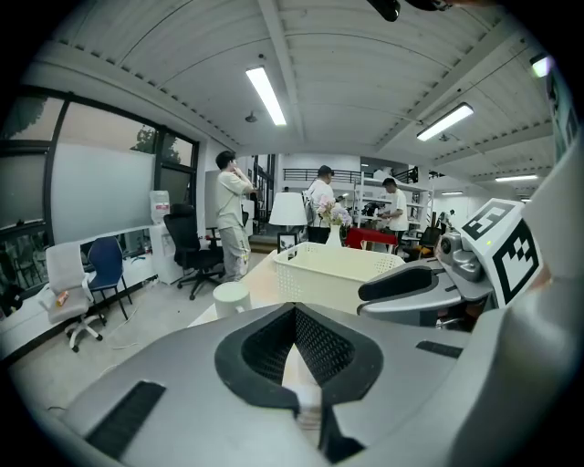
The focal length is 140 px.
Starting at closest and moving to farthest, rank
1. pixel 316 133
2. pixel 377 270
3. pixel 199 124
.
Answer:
pixel 377 270 < pixel 199 124 < pixel 316 133

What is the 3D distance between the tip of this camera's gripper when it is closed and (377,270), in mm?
455

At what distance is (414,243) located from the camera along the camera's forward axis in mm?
2666

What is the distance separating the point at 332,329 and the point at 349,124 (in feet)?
10.94

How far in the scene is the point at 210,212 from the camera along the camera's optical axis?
2.58m

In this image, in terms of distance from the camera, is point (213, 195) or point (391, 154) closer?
point (213, 195)

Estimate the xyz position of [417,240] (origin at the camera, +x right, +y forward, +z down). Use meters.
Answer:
(2.928, 2.568, 0.131)

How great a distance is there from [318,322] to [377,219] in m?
3.18

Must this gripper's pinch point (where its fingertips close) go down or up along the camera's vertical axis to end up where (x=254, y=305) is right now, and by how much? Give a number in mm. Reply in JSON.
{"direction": "down", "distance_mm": 154}

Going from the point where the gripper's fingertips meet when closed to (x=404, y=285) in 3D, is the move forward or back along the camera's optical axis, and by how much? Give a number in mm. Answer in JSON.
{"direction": "forward", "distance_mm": 43}

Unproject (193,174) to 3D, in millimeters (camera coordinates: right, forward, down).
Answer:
(-2120, 2484, -1304)

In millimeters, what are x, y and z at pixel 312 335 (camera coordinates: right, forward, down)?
(13, 77, 65)

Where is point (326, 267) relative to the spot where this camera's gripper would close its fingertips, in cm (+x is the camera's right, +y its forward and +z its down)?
(12.9, 42.4, 7.9)

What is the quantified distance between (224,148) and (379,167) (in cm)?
532.5

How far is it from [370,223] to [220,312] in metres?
3.36

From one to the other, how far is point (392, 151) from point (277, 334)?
4.40m

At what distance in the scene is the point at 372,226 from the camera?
2849 mm

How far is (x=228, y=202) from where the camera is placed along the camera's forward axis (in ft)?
4.54

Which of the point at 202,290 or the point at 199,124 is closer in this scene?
the point at 202,290

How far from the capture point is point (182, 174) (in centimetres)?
225.7

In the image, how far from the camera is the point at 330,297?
0.29 meters

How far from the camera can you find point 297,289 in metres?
0.33

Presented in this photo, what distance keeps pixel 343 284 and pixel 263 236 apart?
368.1 centimetres

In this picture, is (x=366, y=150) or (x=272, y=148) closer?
(x=366, y=150)

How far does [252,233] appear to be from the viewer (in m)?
3.99

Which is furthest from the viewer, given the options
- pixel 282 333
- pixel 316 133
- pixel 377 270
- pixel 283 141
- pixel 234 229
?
pixel 283 141

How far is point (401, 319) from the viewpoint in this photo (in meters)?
0.09
